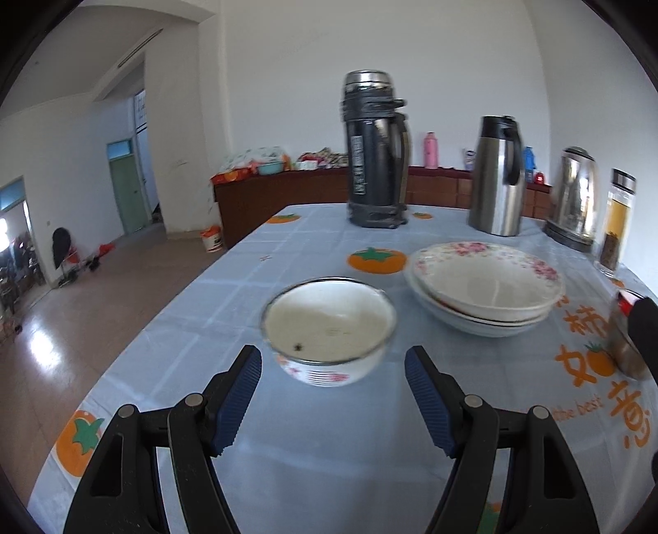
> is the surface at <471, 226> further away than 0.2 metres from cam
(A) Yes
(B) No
(A)
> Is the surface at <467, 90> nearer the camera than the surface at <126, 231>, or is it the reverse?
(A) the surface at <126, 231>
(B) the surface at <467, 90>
(B)
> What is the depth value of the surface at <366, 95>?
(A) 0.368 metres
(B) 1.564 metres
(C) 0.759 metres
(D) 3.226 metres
(A)
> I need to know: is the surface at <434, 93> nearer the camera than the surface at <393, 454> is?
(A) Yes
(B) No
(B)
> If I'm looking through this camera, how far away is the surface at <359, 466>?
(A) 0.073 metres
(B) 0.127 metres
(B)
